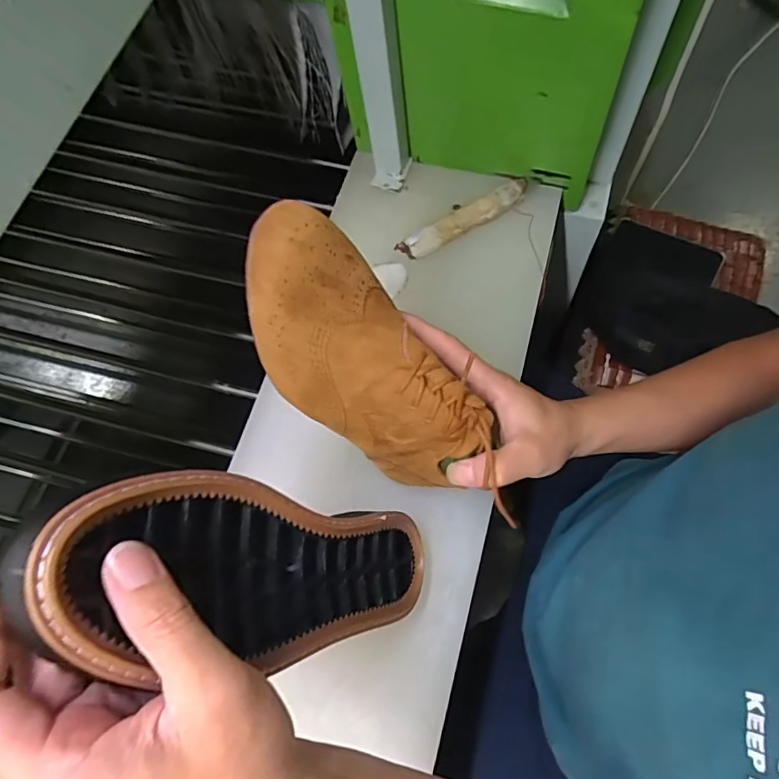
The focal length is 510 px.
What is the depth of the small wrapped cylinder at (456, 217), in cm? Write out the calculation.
Opposite edges: (399, 253), (527, 183)
True span ≈ 15.4 cm
Apparent span = √((527 - 399)² + (253 - 183)²) = 146 px
Distance = focal length × true span / apparent span = 510 × 15.4 / 146 = 53.8 cm
